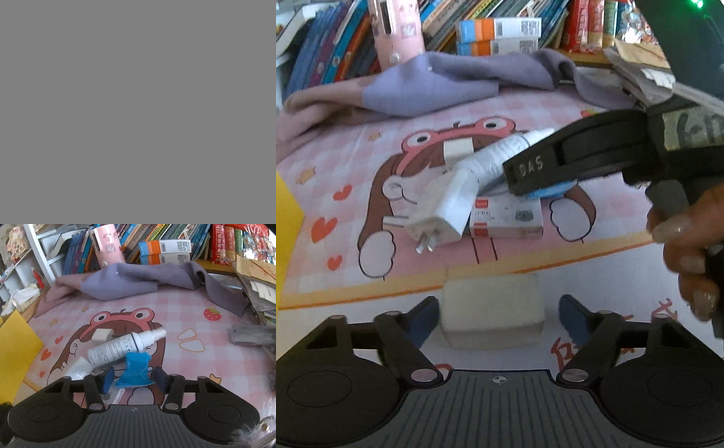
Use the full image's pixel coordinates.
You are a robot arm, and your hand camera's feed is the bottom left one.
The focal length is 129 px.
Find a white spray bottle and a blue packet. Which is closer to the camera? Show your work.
White spray bottle: pixel (120, 347), depth ≈ 17.1 cm
Blue packet: pixel (136, 370), depth ≈ 13.5 cm
Compare the depths: 13.5 < 17.1
Closer: blue packet
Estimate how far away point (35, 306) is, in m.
0.44
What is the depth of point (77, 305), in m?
0.35
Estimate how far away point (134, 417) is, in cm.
5.0
